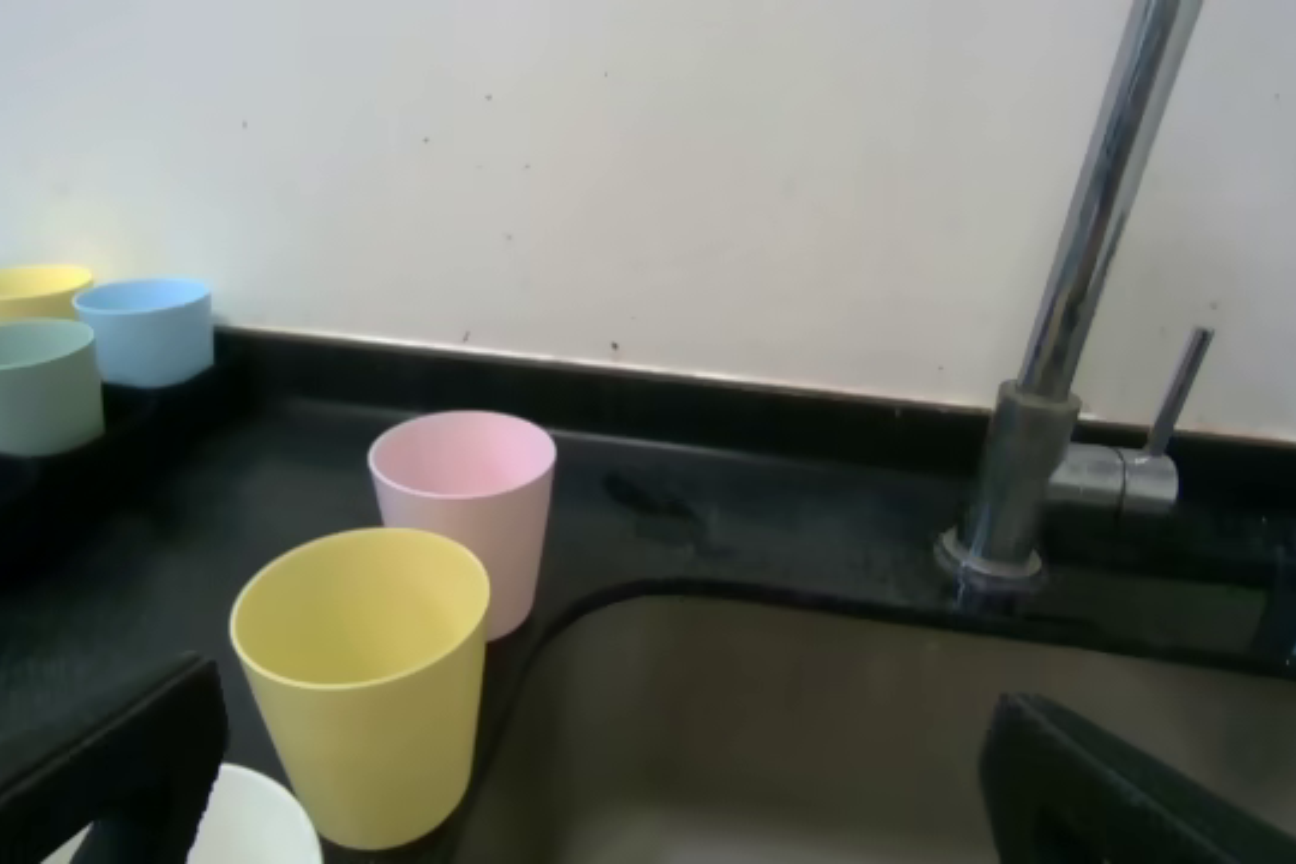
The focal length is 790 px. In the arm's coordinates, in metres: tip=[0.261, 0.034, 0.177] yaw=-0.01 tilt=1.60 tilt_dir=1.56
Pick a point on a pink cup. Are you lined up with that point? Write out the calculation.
Pink cup: at (459, 464)
Where the gripper would land if lowered straight down: below the image
Offset right in the image ≈ -0.068 m
Offset up in the image ≈ 0.236 m
Image right, in the arm's axes = (cos(yaw), sin(yaw)) = (cos(-0.01), sin(-0.01)) = (1.000, -0.010)
Image up, in the arm's axes = (-sin(yaw), cos(yaw)) = (0.010, 1.000)
Move = offset right · image right + offset up · image up = -0.068 · (1.000, -0.010) + 0.236 · (0.010, 1.000) = (-0.066, 0.237) m
New position = tip + move = (0.261, 0.034) + (-0.066, 0.237) = (0.195, 0.271) m
Distance to move = √((-0.066)² + 0.237²) = 0.246 m
Lined up (within 0.02 m)? 0.246 ≥ 0.02, so no
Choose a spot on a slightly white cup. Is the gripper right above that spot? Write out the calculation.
Slightly white cup: at (258, 829)
Where the gripper would land if lowered straight down: below the image
Offset right in the image ≈ -0.112 m
Offset up in the image ≈ 0.092 m
Image right, in the arm's axes = (cos(yaw), sin(yaw)) = (cos(-0.01), sin(-0.01)) = (1.000, -0.010)
Image up, in the arm's axes = (-sin(yaw), cos(yaw)) = (0.010, 1.000)
Move = offset right · image right + offset up · image up = -0.112 · (1.000, -0.010) + 0.092 · (0.010, 1.000) = (-0.111, 0.093) m
New position = tip + move = (0.261, 0.034) + (-0.111, 0.093) = (0.150, 0.127) m
Distance to move = √((-0.111)² + 0.093²) = 0.145 m
Lined up (within 0.02 m)? 0.145 ≥ 0.02, so no
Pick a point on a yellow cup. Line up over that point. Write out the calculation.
Yellow cup: at (358, 613)
Where the gripper would land if lowered straight down: below the image
Offset right in the image ≈ -0.087 m
Offset up in the image ≈ 0.141 m
Image right, in the arm's axes = (cos(yaw), sin(yaw)) = (cos(-0.01), sin(-0.01)) = (1.000, -0.010)
Image up, in the arm's axes = (-sin(yaw), cos(yaw)) = (0.010, 1.000)
Move = offset right · image right + offset up · image up = -0.087 · (1.000, -0.010) + 0.141 · (0.010, 1.000) = (-0.086, 0.142) m
New position = tip + move = (0.261, 0.034) + (-0.086, 0.142) = (0.175, 0.176) m
Distance to move = √((-0.086)² + 0.142²) = 0.166 m
Lined up before moving (within 0.02 m)? 0.166 ≥ 0.02, so no
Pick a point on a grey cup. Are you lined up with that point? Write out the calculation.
Grey cup: at (13, 375)
Where the gripper would land if lowered straight down: below the image
Offset right in the image ≈ -0.288 m
Offset up in the image ≈ 0.269 m
Image right, in the arm's axes = (cos(yaw), sin(yaw)) = (cos(-0.01), sin(-0.01)) = (1.000, -0.010)
Image up, in the arm's axes = (-sin(yaw), cos(yaw)) = (0.010, 1.000)
Move = offset right · image right + offset up · image up = -0.288 · (1.000, -0.010) + 0.269 · (0.010, 1.000) = (-0.285, 0.272) m
New position = tip + move = (0.261, 0.034) + (-0.285, 0.272) = (-0.024, 0.306) m
Distance to move = √((-0.285)² + 0.272²) = 0.394 m
Lined up (within 0.02 m)? 0.394 ≥ 0.02, so no
